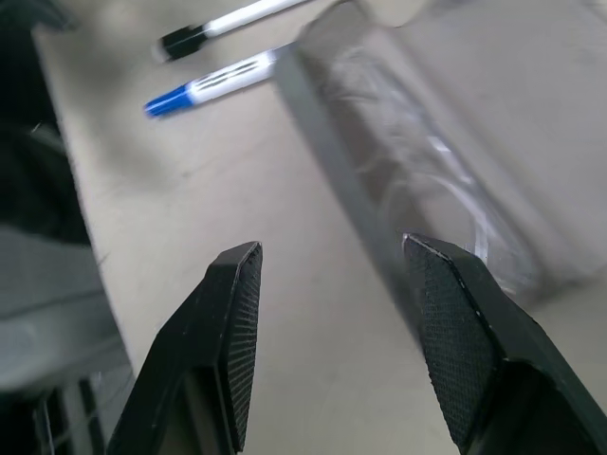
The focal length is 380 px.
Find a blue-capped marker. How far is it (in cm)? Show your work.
Pixel: (253, 70)
Edges: (208, 75), (217, 97)
Size in the image = √((217 − 208)² + (97 − 75)²) = 24 px
Actual size ≈ 1.3 cm
Distance from the camera = focal length × actual size / size in the image = 380 × 1.3 / 24 = 20.6 cm
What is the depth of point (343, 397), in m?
0.142
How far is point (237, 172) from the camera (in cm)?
20.5
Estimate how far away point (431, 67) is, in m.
0.184
